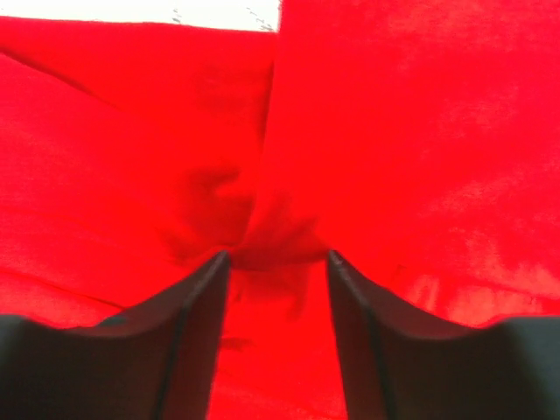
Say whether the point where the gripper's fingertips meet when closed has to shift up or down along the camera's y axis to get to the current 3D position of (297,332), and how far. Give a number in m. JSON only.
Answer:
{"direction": "down", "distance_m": 0.044}

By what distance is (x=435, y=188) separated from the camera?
0.525ft

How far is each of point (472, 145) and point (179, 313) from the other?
0.14 m

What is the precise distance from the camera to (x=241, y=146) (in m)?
0.16

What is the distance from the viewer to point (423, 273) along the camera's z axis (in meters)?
0.18

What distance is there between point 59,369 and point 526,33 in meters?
0.19

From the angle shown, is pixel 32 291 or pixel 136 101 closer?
pixel 136 101

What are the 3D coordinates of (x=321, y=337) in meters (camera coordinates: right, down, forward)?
(0.022, 0.066, 0.185)

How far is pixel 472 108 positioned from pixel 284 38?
8.7cm

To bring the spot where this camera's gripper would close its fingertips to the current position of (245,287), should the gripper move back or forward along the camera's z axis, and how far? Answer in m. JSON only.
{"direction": "forward", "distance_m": 0.027}

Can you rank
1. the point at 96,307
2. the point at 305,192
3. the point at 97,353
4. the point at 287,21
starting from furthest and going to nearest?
the point at 96,307 > the point at 305,192 > the point at 287,21 > the point at 97,353

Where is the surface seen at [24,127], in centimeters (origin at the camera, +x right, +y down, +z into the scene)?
(-11.1, -3.8, 14.7)

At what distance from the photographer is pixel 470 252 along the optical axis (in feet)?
0.57

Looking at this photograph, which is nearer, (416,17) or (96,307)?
(416,17)

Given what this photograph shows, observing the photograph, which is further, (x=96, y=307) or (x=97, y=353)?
(x=96, y=307)

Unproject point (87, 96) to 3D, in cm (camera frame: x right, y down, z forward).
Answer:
(-8.4, -5.1, 14.9)

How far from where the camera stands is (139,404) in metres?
0.06

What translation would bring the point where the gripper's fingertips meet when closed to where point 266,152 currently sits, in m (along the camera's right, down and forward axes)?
(-0.005, -0.046, 0.004)

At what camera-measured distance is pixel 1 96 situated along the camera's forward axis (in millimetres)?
142

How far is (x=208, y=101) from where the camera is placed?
15.0 centimetres

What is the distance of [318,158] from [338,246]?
0.04 meters

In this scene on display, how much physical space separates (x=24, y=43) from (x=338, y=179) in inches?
5.65

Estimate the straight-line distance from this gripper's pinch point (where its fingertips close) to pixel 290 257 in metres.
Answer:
0.02

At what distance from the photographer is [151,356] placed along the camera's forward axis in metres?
0.06

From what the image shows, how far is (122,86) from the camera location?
0.15m

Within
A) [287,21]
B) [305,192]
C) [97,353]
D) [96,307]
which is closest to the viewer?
[97,353]

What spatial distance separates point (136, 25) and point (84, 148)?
0.06m
